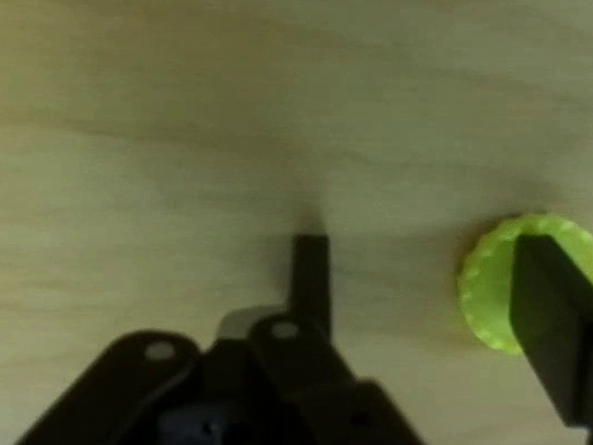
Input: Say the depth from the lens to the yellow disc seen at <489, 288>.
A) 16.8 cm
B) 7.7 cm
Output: A)
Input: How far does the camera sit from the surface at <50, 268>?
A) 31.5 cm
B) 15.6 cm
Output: B)
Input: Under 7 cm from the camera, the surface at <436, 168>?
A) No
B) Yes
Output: A)
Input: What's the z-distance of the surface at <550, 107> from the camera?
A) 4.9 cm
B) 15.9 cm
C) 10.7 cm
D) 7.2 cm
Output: B)
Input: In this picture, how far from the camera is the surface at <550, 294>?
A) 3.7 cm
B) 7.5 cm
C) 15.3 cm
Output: C)
